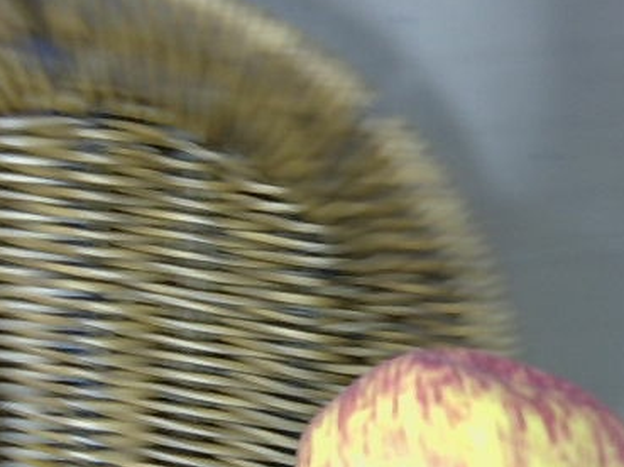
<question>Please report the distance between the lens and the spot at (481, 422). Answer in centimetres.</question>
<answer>About 11.0 centimetres.</answer>
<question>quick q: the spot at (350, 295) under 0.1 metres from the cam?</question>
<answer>Nope.</answer>
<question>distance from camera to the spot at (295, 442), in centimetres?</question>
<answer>About 23.4 centimetres.</answer>
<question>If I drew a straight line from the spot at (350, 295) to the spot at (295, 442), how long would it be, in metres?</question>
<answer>About 0.049 metres.</answer>
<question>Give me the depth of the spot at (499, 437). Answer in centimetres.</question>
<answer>About 10.8 centimetres.</answer>
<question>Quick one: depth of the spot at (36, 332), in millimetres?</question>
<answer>About 241 millimetres.</answer>
